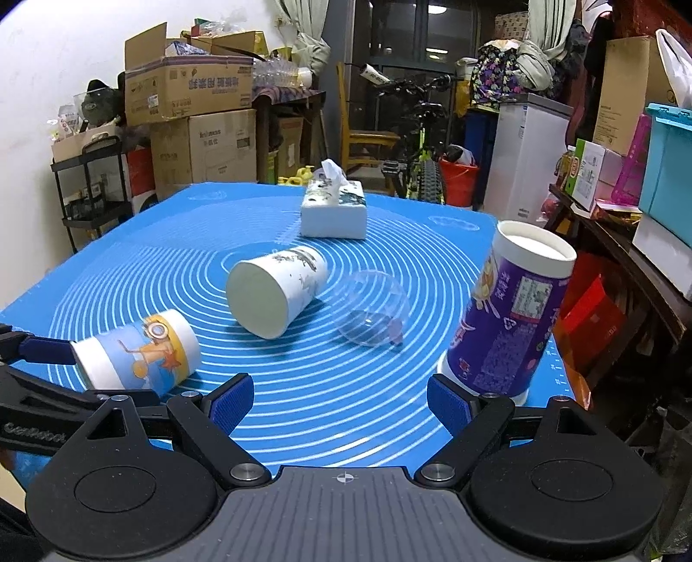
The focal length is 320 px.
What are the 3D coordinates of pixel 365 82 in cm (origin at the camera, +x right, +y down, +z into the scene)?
(18.4, -192.7, 231.9)

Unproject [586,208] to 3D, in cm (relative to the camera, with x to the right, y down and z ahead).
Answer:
(71.9, -28.7, 73.3)

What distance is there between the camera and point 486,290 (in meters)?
0.186

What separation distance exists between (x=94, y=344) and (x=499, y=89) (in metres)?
2.208

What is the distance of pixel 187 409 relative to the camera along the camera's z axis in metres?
0.081

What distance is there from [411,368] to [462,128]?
242.7 centimetres

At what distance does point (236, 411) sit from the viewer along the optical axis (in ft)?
0.374

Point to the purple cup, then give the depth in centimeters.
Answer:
[506,320], 17.8 centimeters

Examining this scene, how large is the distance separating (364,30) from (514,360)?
293.3 cm

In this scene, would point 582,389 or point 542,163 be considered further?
point 542,163

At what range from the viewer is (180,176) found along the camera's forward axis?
0.994m

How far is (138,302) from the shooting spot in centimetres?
30.0

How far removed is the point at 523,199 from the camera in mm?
1241

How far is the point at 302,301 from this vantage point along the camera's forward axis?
263mm

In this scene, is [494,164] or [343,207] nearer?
[343,207]

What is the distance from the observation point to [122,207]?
39.36 inches

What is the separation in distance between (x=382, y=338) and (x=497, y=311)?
0.114 meters

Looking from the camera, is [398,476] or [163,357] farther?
[163,357]
